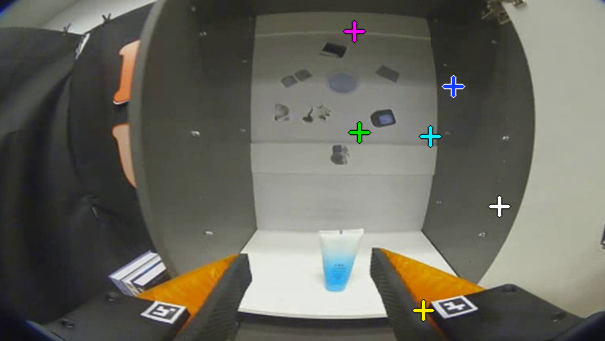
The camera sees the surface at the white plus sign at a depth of 0.245 m.
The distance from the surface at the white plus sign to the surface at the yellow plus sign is 0.250 m.
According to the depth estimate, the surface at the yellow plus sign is 0.081 m from the camera.
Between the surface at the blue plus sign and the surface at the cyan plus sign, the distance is 0.140 m.
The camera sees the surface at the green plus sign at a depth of 0.509 m.
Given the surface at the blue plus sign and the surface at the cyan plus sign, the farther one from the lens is the surface at the cyan plus sign.
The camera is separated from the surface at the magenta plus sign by 0.457 m.
